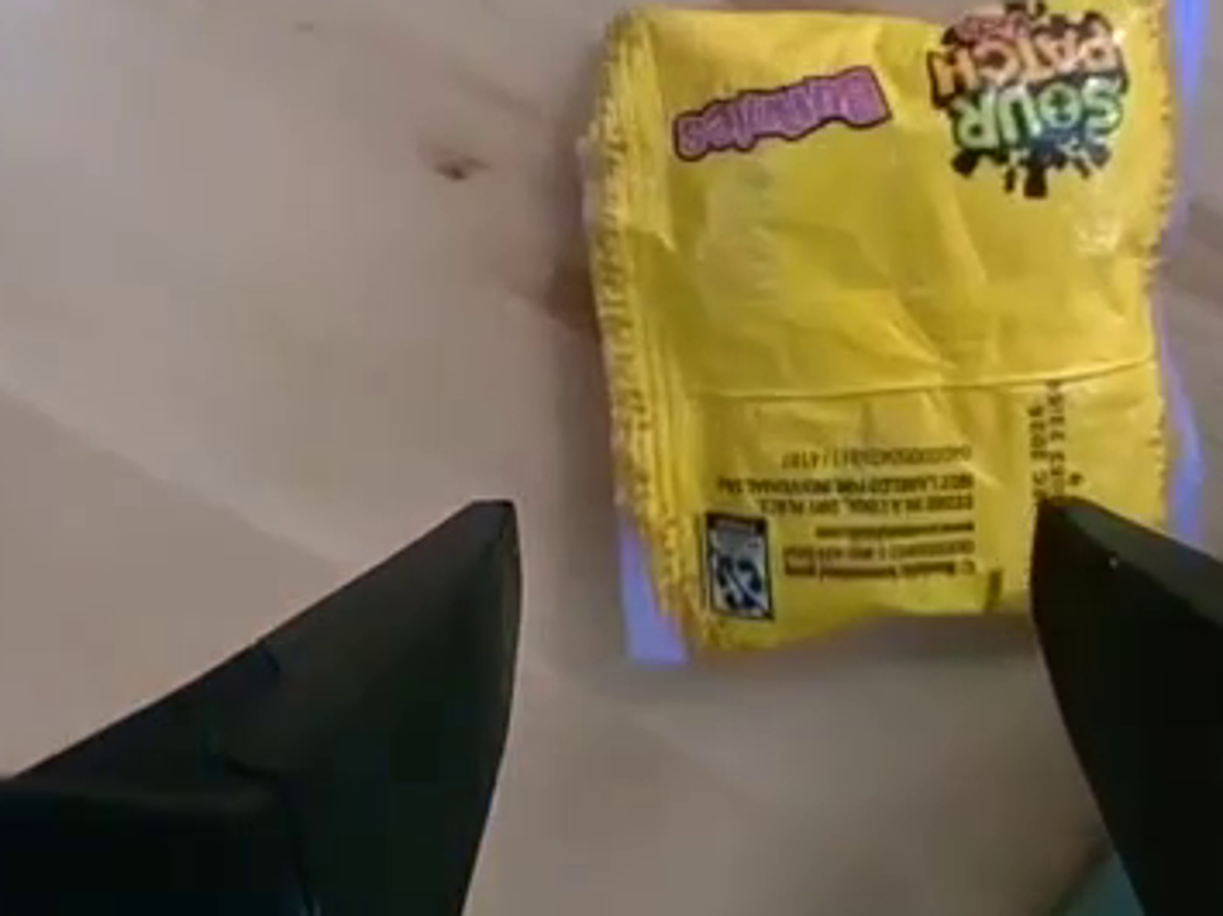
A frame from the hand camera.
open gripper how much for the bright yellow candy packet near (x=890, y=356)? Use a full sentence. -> The physical width of the bright yellow candy packet near (x=890, y=356) comes out to 6.5 cm.
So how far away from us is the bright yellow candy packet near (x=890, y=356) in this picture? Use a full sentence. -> The photo places the bright yellow candy packet near (x=890, y=356) at a depth of 12.7 cm.
